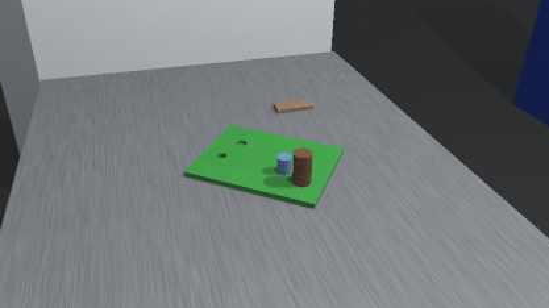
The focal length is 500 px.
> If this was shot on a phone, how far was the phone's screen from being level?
Roughly 58°.
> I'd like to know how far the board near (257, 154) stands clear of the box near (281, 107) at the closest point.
Roughly 91 millimeters.
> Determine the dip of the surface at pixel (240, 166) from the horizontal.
Roughly 0°.
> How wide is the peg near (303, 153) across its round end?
Roughly 29 millimeters.
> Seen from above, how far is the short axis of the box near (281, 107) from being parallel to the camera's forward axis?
Roughly 17°.
